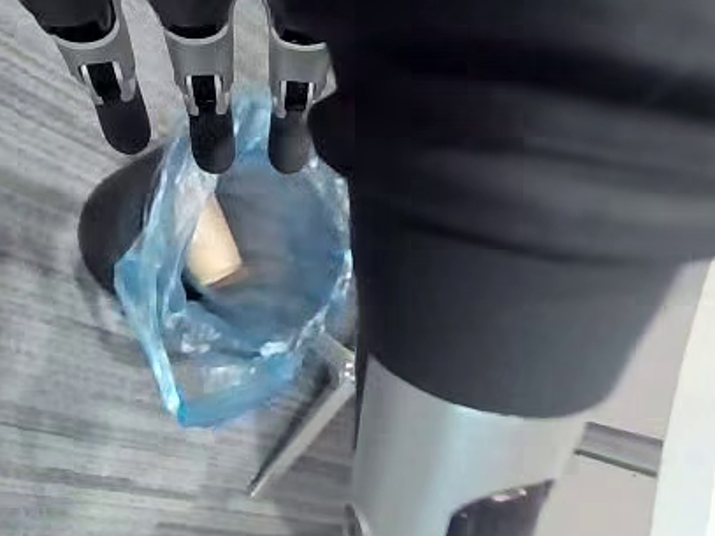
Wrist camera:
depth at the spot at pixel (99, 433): 607 mm.
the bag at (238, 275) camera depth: 580 mm.
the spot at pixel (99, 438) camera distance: 607 mm.
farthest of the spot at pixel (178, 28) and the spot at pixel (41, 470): The spot at pixel (41, 470).
